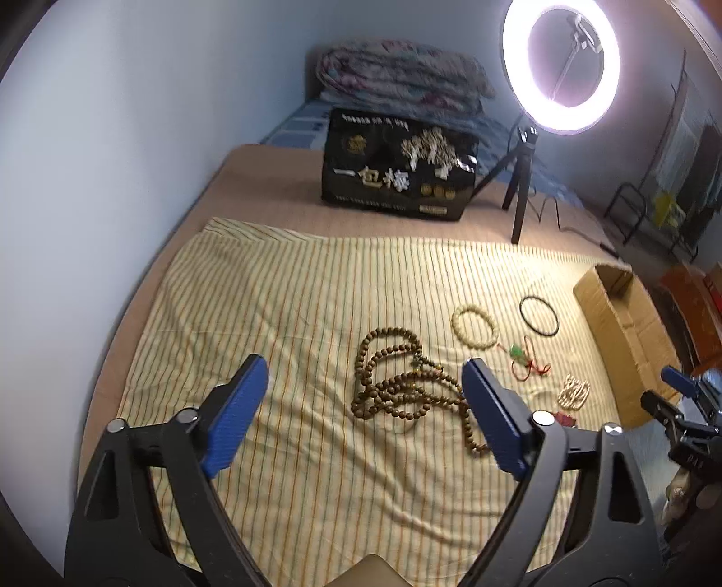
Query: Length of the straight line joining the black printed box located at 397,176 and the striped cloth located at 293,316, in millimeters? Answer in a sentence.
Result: The distance from the black printed box located at 397,176 to the striped cloth located at 293,316 is 252 mm.
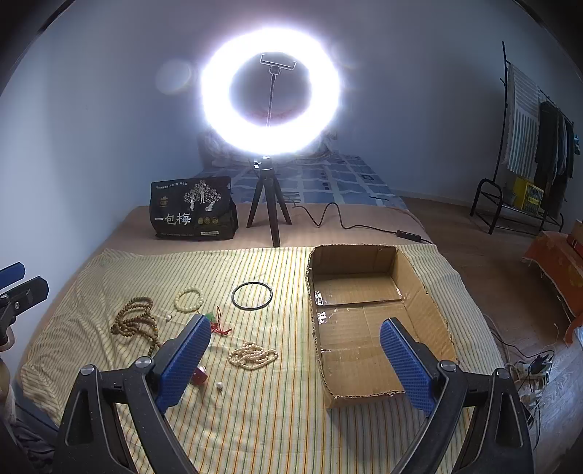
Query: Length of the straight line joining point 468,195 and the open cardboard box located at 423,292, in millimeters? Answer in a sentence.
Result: The distance from point 468,195 to the open cardboard box located at 423,292 is 2057 mm.
